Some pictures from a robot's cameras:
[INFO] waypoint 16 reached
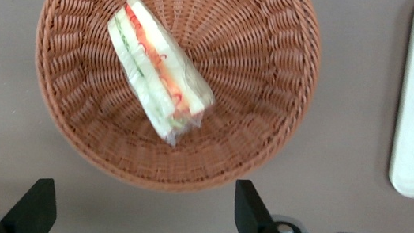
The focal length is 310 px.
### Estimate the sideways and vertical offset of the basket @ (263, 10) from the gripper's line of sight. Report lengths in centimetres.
right 11.6 and up 10.4

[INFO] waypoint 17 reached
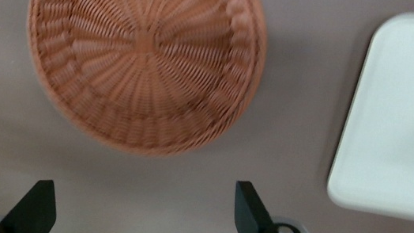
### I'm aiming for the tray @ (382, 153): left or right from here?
right

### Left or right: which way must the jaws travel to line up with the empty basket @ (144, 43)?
left

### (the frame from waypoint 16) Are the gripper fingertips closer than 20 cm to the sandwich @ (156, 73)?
Yes

